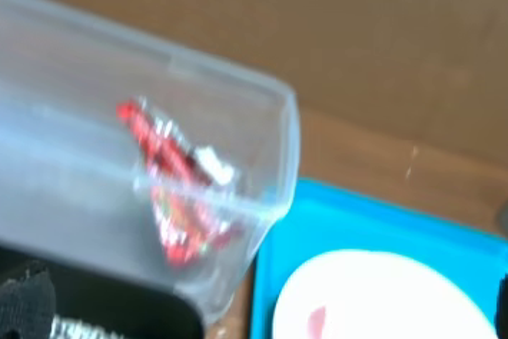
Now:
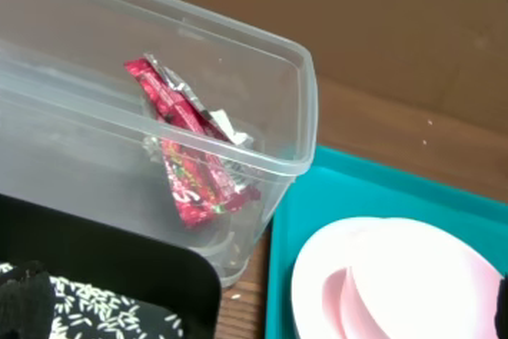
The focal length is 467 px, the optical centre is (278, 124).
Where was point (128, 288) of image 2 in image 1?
[117, 325]
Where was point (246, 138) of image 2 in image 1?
[233, 173]
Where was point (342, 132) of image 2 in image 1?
[326, 164]
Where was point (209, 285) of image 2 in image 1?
[195, 322]
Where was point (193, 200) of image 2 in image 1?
[180, 239]
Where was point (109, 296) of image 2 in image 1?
[98, 335]
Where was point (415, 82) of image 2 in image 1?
[399, 113]
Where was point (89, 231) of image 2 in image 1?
[80, 271]
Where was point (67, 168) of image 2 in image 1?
[60, 210]
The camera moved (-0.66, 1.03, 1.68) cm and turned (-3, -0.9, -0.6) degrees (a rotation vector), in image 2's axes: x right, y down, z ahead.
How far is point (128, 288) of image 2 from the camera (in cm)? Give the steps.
Match in image 1: (117, 325)
Lens distortion: small
Without the rotation = (117, 325) rotated by (3, 0.9, 0.6) degrees = (126, 294)
Parallax in y = 294 - 288 = 6 px, too small to triangulate
Depth by eye: about 26.0 cm
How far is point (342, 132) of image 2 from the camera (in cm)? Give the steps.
Match in image 1: (326, 164)
Lens distortion: small
Without the rotation = (326, 164) rotated by (3, 0.9, 0.6) degrees = (333, 140)
Parallax in x = 333 - 342 = -9 px, too small to triangulate
Depth by eye: about 52.3 cm
